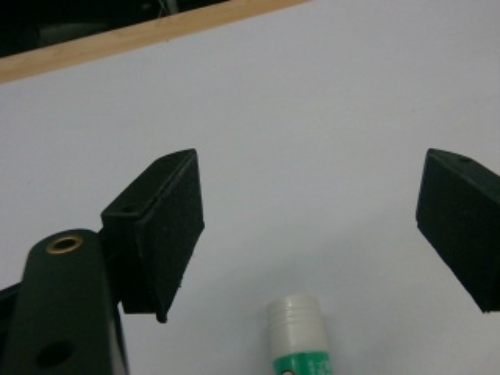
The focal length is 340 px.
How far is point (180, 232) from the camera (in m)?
0.092
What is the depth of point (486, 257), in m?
0.082
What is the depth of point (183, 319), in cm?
17.6
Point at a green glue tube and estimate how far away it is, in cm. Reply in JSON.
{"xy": [297, 335], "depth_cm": 14.8}
